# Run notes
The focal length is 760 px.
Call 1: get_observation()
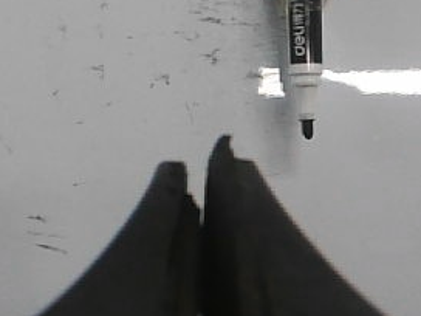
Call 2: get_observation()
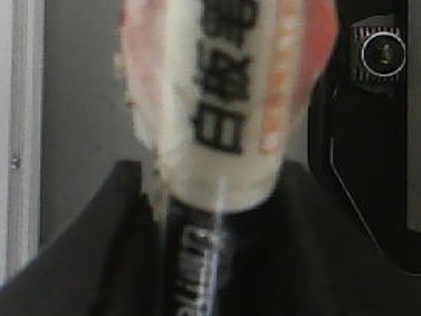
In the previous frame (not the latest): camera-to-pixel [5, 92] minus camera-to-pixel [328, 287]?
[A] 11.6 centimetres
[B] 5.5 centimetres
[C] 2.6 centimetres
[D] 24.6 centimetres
D
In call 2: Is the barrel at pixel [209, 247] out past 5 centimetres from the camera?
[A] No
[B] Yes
B
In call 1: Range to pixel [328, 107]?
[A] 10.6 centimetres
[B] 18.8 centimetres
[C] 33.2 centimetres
C
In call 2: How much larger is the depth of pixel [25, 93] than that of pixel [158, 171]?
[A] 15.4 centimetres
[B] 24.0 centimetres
B
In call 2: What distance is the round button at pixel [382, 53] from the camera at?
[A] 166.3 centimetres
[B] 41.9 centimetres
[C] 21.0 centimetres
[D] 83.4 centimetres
D
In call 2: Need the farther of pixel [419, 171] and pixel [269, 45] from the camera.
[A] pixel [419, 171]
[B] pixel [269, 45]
A
